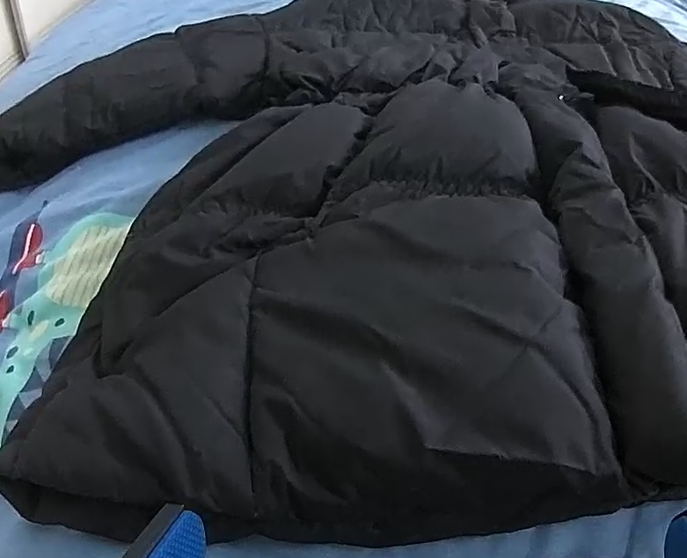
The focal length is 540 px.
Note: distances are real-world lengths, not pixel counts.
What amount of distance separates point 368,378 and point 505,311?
65 mm

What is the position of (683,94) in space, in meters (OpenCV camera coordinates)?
(0.247, -0.149, 0.333)

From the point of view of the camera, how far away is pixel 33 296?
351 mm

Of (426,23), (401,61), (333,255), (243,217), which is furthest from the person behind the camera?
(426,23)

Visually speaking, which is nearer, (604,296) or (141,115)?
(604,296)

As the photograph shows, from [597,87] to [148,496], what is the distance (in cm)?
39.2

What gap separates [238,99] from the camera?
45.2 centimetres

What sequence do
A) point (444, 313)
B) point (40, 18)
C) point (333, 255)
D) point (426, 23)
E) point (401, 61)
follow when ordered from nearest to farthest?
1. point (444, 313)
2. point (333, 255)
3. point (401, 61)
4. point (426, 23)
5. point (40, 18)

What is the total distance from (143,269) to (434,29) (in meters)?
0.421

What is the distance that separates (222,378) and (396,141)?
0.178 meters

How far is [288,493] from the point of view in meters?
0.193

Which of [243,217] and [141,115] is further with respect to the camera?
[141,115]

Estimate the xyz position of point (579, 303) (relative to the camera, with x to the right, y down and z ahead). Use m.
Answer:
(0.108, 0.010, 0.232)

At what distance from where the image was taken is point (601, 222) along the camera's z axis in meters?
0.257

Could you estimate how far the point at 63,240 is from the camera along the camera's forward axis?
383 mm

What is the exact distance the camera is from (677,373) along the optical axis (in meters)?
0.192

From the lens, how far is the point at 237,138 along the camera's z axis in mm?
361

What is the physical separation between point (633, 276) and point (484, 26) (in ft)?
1.373

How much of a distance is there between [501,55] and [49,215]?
443 millimetres

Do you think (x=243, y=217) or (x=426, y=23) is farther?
(x=426, y=23)

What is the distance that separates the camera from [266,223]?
28.8 centimetres

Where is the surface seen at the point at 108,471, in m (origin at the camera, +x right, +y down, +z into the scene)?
(-0.098, 0.073, 0.194)

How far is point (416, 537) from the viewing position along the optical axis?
217mm
